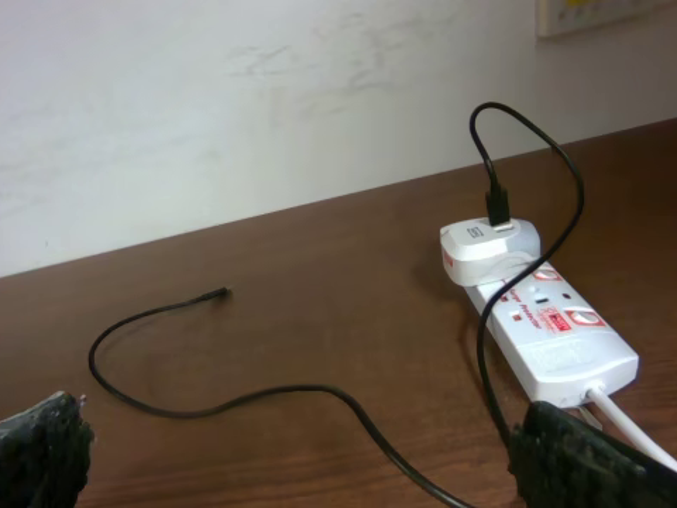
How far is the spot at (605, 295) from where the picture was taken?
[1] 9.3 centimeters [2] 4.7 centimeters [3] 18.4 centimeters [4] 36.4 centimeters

[4]

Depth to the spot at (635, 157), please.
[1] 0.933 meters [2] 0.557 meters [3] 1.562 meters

[2]

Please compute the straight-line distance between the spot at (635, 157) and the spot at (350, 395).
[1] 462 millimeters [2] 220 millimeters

[1]

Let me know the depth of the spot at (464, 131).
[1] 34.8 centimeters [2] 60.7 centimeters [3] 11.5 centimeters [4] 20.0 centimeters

[2]

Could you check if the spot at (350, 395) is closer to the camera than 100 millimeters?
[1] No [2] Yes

[1]

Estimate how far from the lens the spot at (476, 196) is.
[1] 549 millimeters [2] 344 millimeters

[1]

